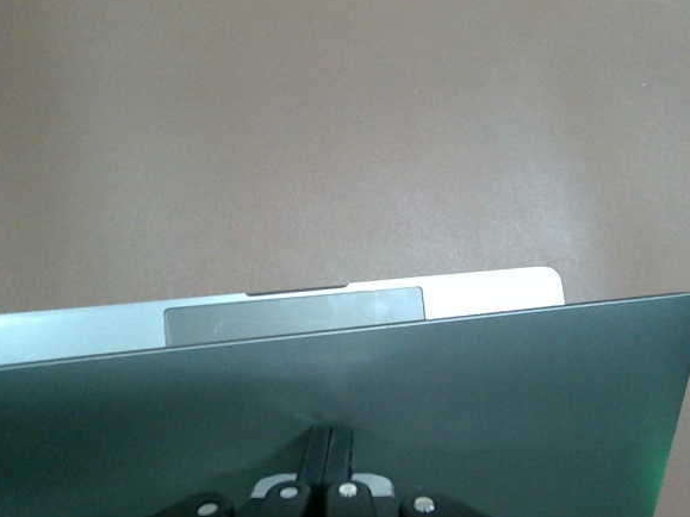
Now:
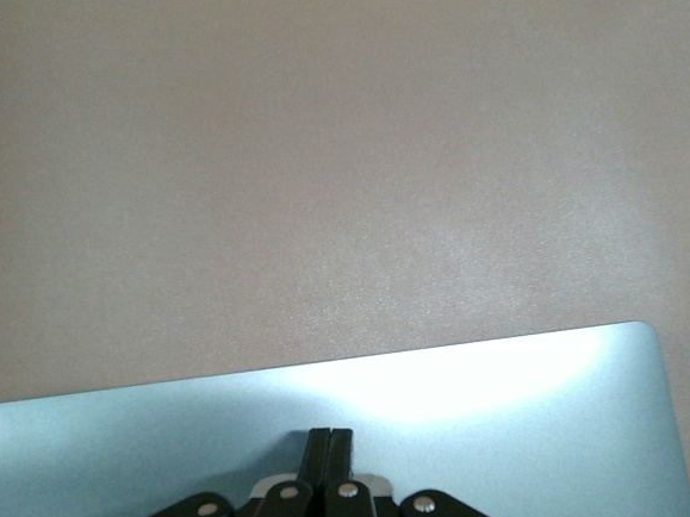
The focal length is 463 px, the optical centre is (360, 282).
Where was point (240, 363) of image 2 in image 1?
[237, 290]
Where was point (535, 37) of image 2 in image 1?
[480, 38]
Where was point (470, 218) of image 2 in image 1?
[419, 184]
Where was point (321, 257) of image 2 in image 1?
[301, 212]
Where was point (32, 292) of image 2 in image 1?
[80, 232]
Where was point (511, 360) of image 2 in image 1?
[447, 294]
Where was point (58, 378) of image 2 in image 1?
[101, 297]
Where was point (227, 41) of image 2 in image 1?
[228, 37]
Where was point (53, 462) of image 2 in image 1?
[99, 357]
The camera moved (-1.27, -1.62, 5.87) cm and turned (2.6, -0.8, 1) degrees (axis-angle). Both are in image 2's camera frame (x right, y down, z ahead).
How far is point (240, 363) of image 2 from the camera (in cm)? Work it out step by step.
In image 1: (237, 290)
Lens distortion: small
Corrected for the turn = (237, 290) rotated by (-2.6, 0.8, -1) degrees = (244, 313)
Shift in y = 313 − 363 = -50 px
Pixels from centre = 313 − 282 = 31 px
Depth = (focal length × move down − pixels from centre × move ahead) / shift = (463 × (-1.62) − 31 × 5.87) / (-50) = (-750.06 − 181.97) / (-50) = -932.03 / (-50) = 18.6 cm
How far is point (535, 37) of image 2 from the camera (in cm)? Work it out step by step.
In image 1: (480, 38)
Lens distortion: small
Corrected for the turn = (480, 38) rotated by (-2.6, 0.8, -1) degrees = (480, 61)
Shift in x = 480 − 535 = -55 px
Pixels from centre = 480 − 360 = 120 px
Depth = (focal length × move right − pixels from centre × move ahead) / shift = (463 × (-1.27) − 120 × 5.87) / (-55) = (-588.01 − 704.4) / (-55) = -1292.41 / (-55) = 23.5 cm
